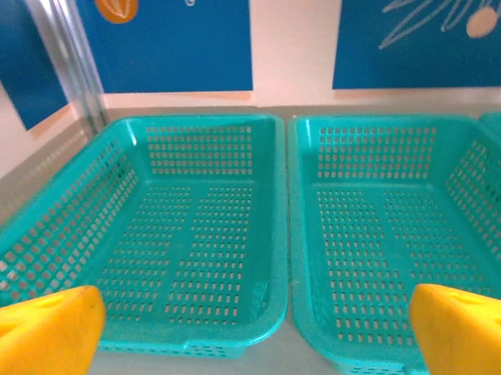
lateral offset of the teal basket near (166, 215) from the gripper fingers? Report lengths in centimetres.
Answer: left 12.5
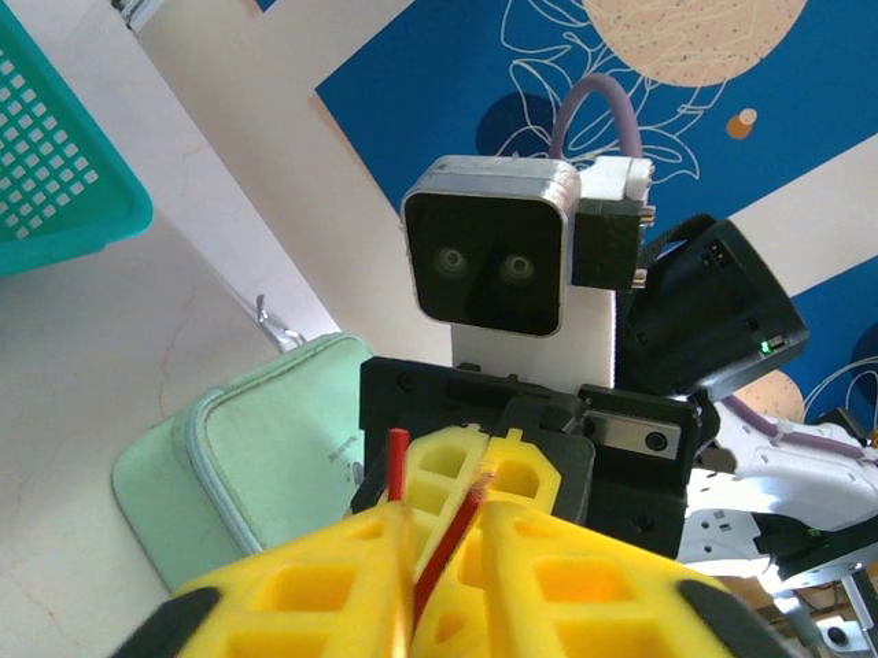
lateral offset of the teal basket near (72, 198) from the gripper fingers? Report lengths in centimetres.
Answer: left 25.8
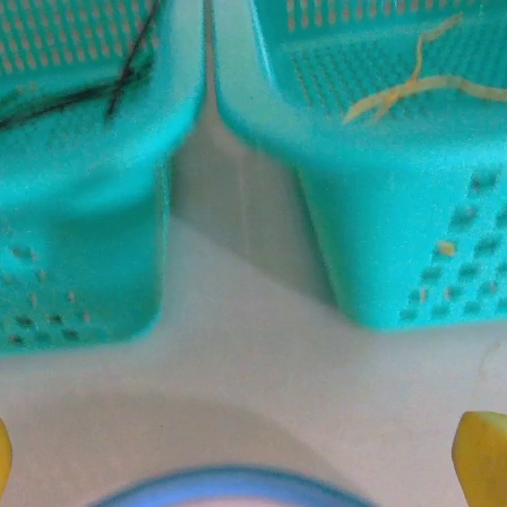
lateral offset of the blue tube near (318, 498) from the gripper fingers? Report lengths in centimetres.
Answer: right 2.6
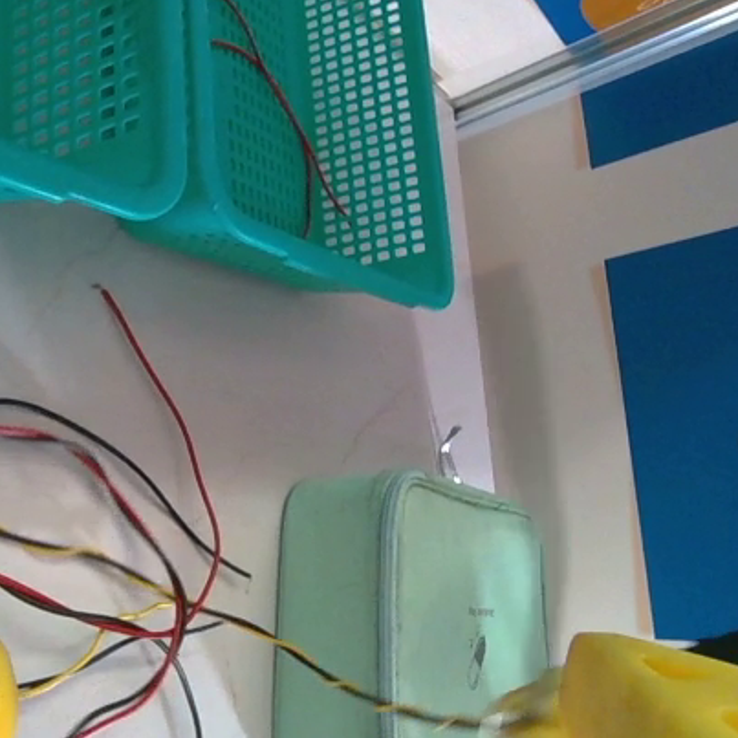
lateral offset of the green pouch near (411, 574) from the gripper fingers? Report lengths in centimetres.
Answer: right 8.0
